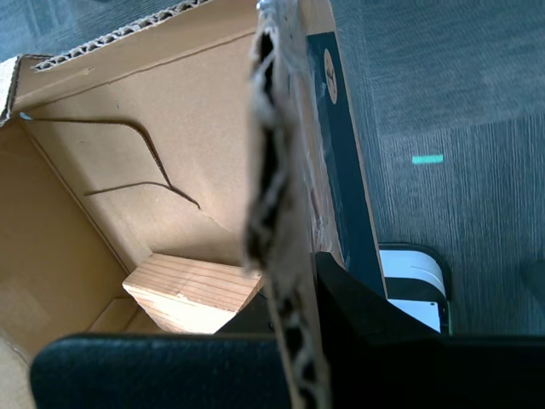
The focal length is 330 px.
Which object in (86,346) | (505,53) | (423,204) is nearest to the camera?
(86,346)

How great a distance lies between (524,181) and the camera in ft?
1.567

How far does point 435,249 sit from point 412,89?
0.868 feet

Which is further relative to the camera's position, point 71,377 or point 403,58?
point 403,58

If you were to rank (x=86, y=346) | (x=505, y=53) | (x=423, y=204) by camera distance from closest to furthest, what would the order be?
(x=86, y=346) < (x=505, y=53) < (x=423, y=204)

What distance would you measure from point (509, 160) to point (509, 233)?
0.374 ft

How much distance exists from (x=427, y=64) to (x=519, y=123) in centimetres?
15.2

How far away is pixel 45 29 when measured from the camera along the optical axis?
0.694 metres

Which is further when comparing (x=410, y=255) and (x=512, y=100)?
(x=410, y=255)

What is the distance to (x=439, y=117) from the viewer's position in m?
0.485

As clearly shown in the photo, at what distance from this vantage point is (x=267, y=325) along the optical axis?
61mm

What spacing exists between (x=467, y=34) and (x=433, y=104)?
0.096 m

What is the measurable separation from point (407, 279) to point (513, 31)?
37.5cm

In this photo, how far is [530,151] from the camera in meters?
0.464

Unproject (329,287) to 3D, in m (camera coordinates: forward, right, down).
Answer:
(0.079, 0.012, 0.020)

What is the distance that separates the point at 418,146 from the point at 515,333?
36.5 centimetres

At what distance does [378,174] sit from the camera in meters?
0.547

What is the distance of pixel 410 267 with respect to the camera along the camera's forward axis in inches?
21.61

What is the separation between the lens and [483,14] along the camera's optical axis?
1.401 ft

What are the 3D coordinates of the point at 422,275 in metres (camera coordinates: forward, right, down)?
(0.537, 0.236, 0.114)

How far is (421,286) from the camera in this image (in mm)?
526

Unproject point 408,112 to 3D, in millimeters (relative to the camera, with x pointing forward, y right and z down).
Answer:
(499, 198, -141)
